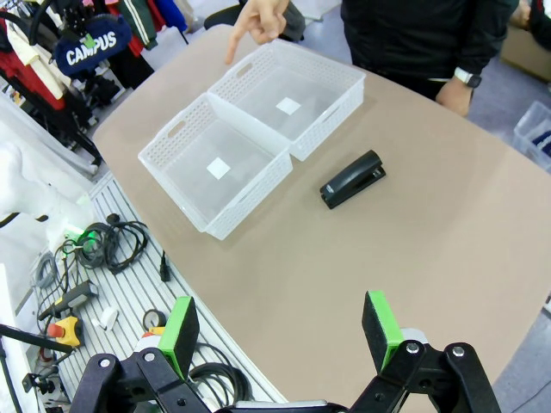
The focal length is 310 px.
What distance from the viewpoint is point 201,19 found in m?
2.820

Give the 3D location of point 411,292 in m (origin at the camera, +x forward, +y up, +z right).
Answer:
(0.430, -0.121, 0.204)

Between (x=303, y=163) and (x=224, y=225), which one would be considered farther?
(x=303, y=163)

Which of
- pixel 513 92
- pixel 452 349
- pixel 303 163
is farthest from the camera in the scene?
pixel 513 92

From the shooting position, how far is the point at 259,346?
464 mm

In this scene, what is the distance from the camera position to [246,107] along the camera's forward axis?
27.78 inches

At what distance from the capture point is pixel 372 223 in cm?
49.7

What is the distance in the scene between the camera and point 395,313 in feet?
1.391

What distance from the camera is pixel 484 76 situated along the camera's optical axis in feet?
5.239

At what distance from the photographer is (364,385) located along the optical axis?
39.2cm

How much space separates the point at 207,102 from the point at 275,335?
51.9 cm

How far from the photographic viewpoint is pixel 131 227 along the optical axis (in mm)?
834

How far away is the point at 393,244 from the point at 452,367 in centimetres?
41.1

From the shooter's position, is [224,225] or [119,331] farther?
[119,331]

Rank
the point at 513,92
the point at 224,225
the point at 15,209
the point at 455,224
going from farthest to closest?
the point at 513,92
the point at 15,209
the point at 224,225
the point at 455,224

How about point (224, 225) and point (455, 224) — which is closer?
point (455, 224)

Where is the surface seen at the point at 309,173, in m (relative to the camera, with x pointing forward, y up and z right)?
(0.576, 0.072, 0.062)

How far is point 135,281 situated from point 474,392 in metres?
0.825

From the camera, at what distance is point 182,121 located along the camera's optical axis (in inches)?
28.58

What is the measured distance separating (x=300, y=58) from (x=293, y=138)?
21.1 cm

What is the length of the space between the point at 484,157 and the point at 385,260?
0.899ft

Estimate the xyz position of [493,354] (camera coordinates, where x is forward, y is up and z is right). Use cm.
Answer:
(34.6, -21.0, 32.0)

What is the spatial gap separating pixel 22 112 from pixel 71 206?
1541 mm
